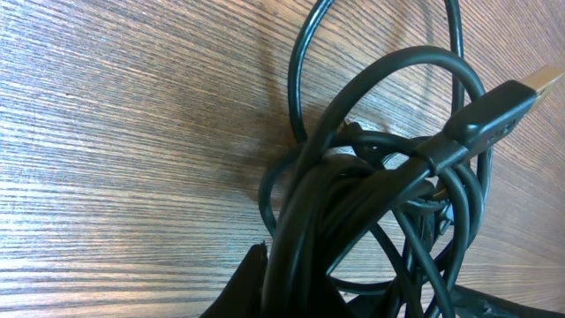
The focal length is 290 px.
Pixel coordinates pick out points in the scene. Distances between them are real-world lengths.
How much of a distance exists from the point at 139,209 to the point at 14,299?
57 millimetres

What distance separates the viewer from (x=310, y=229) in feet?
0.234

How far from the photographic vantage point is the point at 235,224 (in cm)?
15.2

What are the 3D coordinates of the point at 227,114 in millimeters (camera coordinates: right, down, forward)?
(-25, -21, 130)

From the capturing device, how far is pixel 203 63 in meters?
0.118

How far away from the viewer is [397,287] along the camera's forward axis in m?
0.128

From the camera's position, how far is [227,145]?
0.134m

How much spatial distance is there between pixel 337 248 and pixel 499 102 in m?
0.069

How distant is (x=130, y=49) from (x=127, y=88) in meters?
0.014

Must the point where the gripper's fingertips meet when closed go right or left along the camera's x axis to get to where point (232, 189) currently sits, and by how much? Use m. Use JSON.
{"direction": "left", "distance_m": 0.024}

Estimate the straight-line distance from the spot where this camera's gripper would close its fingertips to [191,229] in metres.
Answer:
0.063

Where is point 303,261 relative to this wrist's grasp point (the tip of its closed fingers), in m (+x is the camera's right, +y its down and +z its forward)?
(0.006, -0.009, -0.027)

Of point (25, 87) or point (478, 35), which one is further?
point (478, 35)

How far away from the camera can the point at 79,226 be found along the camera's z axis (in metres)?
0.116

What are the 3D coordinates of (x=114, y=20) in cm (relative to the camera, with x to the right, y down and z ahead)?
(-5.9, -4.9, 9.9)

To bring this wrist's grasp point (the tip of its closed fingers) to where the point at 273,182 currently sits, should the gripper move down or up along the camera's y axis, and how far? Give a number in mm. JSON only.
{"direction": "up", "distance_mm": 23}

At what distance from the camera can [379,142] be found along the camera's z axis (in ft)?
0.361

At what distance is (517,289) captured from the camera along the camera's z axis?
1.435ft

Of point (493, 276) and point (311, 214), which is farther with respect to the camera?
point (493, 276)

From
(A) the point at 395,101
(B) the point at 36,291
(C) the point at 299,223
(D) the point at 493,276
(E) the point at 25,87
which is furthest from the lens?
(D) the point at 493,276

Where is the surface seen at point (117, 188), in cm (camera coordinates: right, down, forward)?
(-6.9, 1.2, 11.8)

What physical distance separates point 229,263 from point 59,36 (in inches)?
4.93

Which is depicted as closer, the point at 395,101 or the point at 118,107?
the point at 118,107

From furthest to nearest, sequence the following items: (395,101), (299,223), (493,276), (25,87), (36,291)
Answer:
(493,276)
(395,101)
(36,291)
(25,87)
(299,223)

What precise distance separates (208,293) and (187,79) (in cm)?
11.5

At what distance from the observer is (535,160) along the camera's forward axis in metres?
0.307

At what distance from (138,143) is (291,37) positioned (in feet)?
0.268
